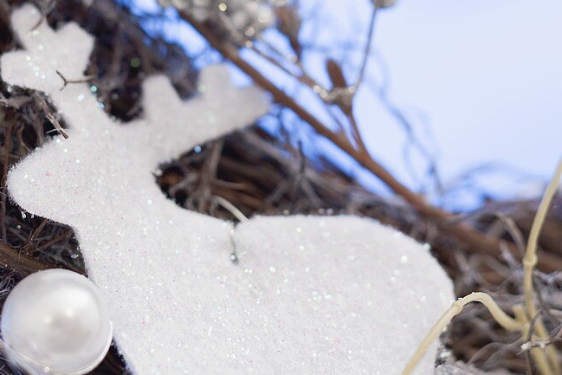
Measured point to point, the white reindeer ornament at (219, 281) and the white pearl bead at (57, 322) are 0.03m apart.
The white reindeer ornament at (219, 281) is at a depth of 0.21m.
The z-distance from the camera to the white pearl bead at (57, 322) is 0.19m.
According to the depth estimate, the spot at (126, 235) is 0.21m from the camera.
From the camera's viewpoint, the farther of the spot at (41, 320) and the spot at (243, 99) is the spot at (243, 99).
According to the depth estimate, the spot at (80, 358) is 0.20m from the camera.
